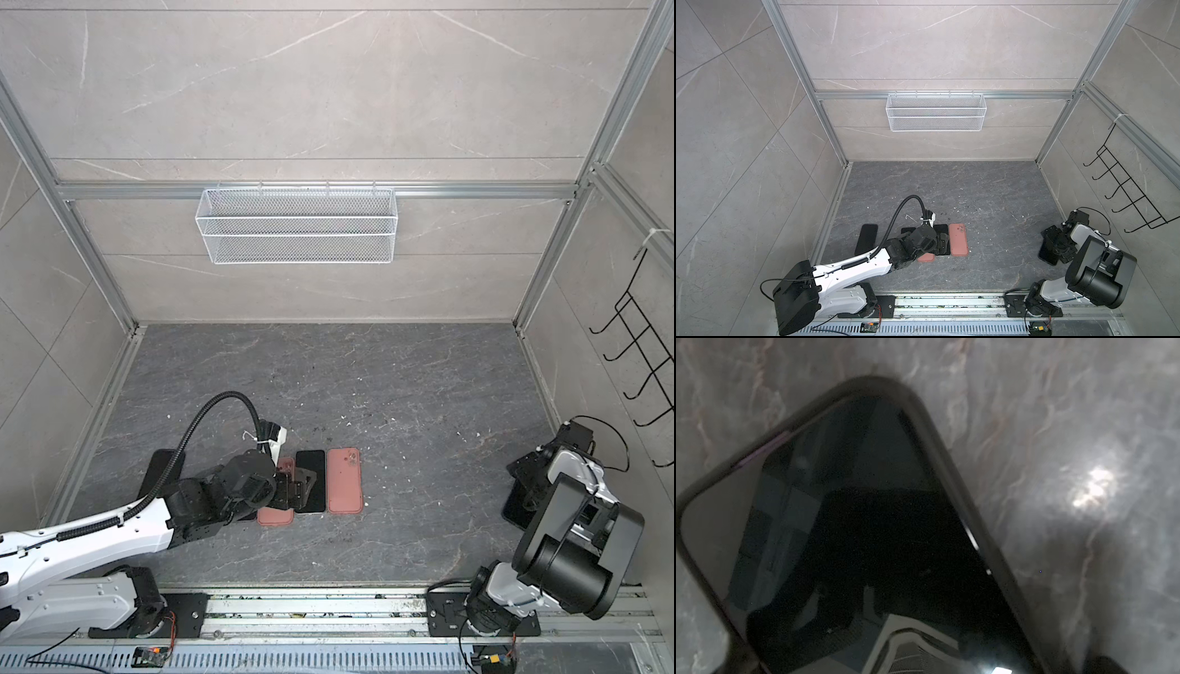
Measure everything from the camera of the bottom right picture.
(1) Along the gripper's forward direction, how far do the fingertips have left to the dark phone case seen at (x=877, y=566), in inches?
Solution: 0.3 in
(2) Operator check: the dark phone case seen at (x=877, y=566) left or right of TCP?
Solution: Left
